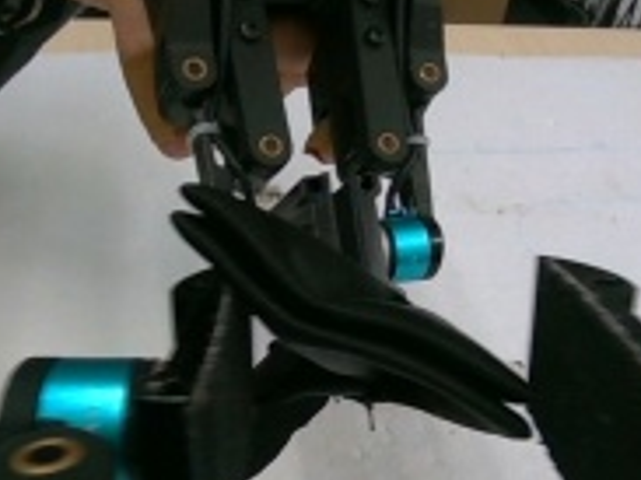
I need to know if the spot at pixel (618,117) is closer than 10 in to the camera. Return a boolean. False
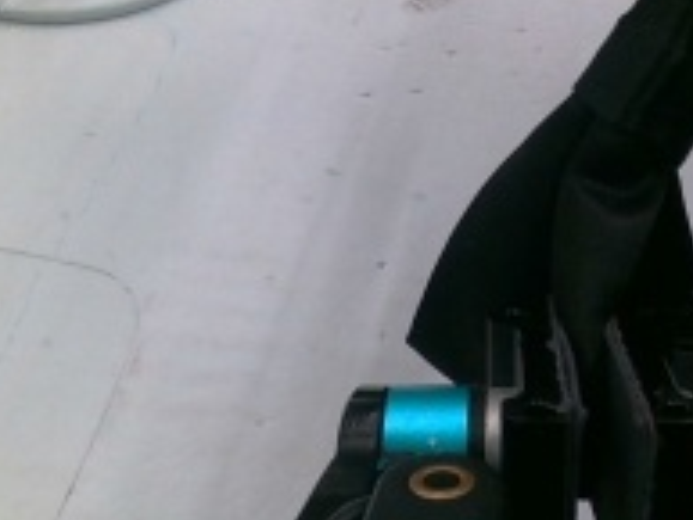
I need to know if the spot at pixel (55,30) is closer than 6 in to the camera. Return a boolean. False
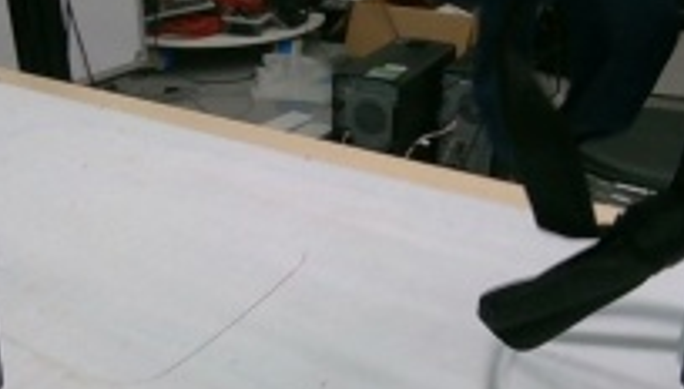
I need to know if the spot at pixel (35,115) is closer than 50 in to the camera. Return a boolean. True
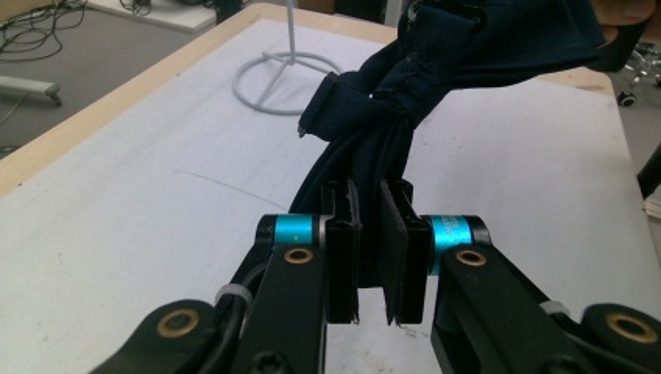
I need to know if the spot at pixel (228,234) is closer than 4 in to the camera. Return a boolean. False
